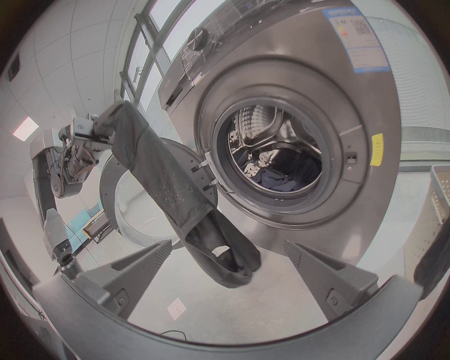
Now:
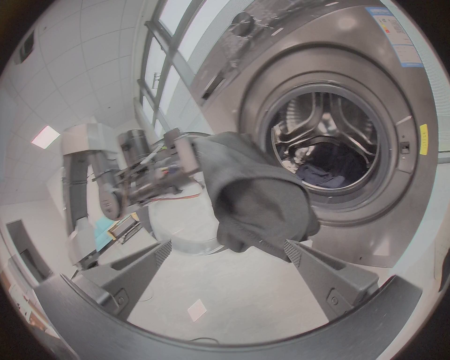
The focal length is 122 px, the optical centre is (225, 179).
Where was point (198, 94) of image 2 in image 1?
[163, 100]
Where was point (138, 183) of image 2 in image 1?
moved
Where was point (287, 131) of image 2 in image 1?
[252, 136]
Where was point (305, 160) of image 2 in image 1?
[268, 163]
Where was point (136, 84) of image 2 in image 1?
[118, 77]
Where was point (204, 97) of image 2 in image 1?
[168, 103]
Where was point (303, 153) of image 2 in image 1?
[267, 156]
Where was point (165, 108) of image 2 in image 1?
[145, 103]
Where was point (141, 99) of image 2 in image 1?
[122, 92]
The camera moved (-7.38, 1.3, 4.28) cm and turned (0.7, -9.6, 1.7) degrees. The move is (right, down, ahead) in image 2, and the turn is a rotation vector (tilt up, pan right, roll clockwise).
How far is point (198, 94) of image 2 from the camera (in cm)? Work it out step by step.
Same point in image 1: (163, 100)
Lens distortion: too large to triangulate
Depth: about 34.6 cm
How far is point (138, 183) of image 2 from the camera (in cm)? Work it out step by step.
Same point in image 1: it moved, so can't triangulate
Depth: about 16.1 cm
